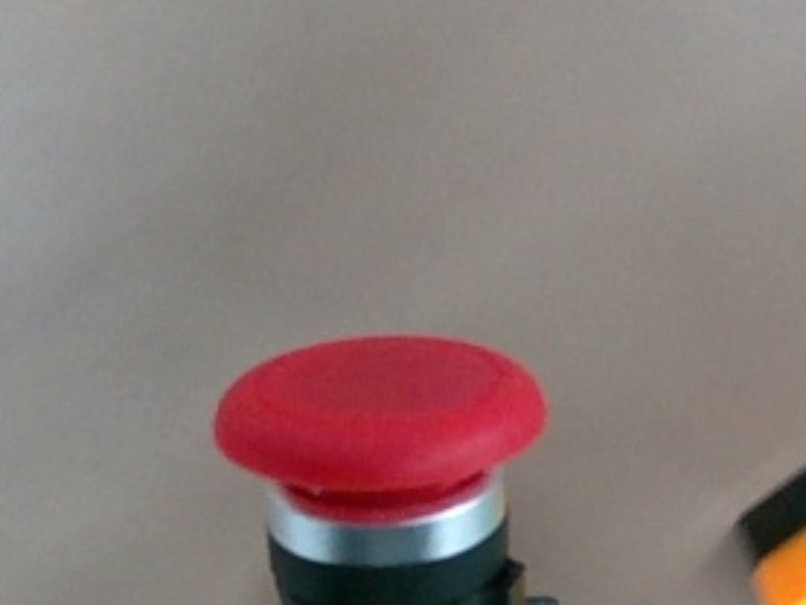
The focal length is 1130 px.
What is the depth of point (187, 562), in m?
0.461
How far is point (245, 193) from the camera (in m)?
0.386
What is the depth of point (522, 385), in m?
0.145
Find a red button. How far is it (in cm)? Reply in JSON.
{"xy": [373, 426], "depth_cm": 13.2}
